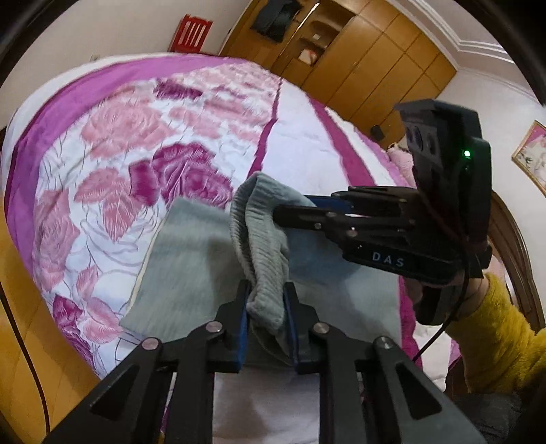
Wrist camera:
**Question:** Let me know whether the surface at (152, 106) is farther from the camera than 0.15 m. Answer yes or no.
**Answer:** Yes.

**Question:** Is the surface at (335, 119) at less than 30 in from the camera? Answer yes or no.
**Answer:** No.

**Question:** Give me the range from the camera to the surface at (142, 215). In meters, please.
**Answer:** 0.183 m.

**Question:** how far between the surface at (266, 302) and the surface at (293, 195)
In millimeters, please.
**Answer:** 83 mm.

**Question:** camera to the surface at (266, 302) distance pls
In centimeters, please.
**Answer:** 10.5 cm.

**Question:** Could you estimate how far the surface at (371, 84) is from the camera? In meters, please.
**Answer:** 2.046 m.

